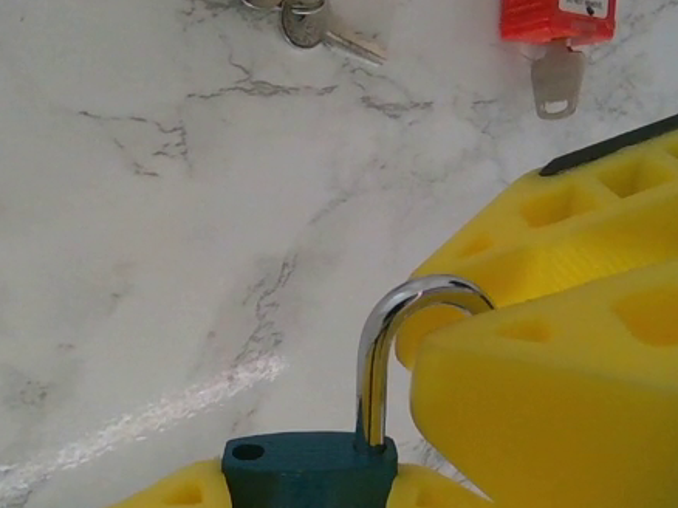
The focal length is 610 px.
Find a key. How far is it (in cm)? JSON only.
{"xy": [559, 70], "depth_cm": 21.4}
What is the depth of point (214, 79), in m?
0.160
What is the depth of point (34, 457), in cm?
15.5
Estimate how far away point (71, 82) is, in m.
0.141
